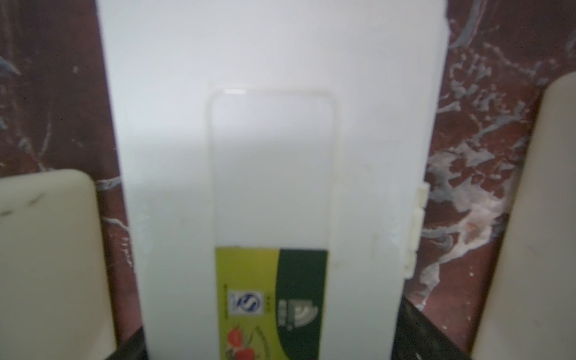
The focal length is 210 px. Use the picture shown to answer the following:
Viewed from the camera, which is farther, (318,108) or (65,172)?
(65,172)

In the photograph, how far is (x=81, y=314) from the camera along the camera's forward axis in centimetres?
8.2

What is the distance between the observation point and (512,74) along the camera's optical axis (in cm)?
8.1

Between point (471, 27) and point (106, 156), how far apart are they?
15.1cm

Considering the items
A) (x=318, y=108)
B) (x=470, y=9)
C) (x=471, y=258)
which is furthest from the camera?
(x=471, y=258)

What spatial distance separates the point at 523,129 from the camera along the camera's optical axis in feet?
0.28

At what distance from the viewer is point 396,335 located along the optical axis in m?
0.07

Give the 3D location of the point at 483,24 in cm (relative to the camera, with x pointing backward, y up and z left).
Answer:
(-7.7, 5.4, -7.3)

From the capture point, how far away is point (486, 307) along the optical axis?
3.94 inches

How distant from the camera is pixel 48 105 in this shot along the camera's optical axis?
80 mm

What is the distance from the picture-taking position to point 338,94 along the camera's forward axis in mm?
47

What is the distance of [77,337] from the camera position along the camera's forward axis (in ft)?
0.27

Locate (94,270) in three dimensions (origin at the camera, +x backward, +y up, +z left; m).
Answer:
(-0.086, -0.036, 0.082)

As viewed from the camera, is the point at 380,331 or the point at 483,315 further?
the point at 483,315

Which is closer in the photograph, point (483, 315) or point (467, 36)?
point (467, 36)

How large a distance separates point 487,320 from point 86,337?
0.585ft

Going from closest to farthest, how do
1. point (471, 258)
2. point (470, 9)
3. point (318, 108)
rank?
1. point (318, 108)
2. point (470, 9)
3. point (471, 258)

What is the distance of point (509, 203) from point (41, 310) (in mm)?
185

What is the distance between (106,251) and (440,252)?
154 mm

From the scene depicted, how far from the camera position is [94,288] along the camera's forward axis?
0.09 meters

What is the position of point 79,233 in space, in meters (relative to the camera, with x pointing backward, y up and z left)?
(-0.079, -0.019, 0.081)

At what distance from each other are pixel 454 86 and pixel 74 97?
150 mm
